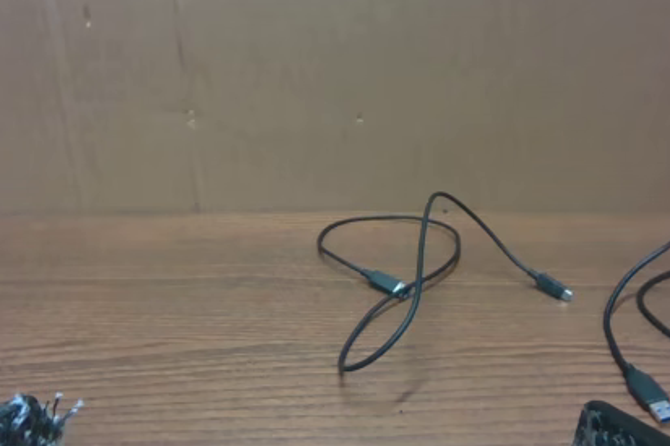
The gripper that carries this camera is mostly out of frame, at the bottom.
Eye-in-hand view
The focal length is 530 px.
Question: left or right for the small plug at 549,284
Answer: Looks like right.

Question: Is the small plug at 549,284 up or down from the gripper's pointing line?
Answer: Shift down.

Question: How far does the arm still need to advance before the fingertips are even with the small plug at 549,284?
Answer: Around 32.9 centimeters to go.

